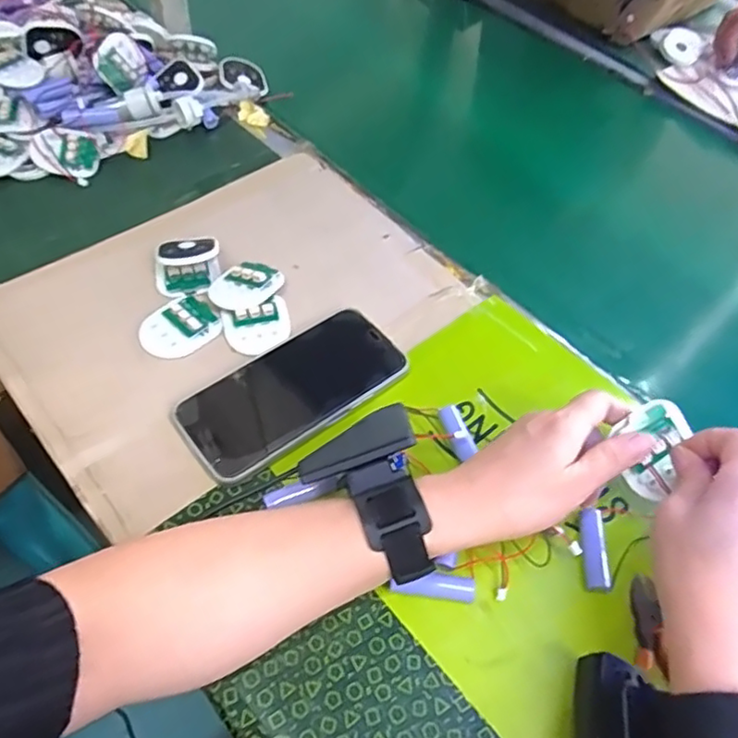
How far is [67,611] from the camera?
0.296m

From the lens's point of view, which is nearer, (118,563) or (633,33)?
(118,563)

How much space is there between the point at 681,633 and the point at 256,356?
0.315m

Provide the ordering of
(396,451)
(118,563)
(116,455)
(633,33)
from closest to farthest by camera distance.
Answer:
(118,563), (396,451), (116,455), (633,33)

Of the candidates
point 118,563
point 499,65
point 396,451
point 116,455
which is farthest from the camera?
point 499,65

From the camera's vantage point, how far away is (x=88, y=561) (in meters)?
0.322

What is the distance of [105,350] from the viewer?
1.517 ft

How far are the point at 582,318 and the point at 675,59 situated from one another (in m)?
0.467

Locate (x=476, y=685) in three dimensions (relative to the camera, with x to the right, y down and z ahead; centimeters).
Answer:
(6.0, 17.5, 34.2)

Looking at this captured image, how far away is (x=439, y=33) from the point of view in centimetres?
101.4

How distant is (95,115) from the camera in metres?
0.585

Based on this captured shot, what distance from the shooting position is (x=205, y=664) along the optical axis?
0.312 meters

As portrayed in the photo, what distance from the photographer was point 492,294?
20.56 inches

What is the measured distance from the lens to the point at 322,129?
114.4 centimetres

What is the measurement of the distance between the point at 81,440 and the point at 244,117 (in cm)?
39.1

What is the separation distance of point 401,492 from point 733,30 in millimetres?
776

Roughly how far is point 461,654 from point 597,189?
35.69 inches

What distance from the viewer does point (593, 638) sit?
356 mm

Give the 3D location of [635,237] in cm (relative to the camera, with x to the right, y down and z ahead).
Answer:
(45.1, -22.3, 104.5)

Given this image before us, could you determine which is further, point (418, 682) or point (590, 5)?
point (590, 5)

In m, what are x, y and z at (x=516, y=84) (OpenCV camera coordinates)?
(0.237, -0.457, 0.994)
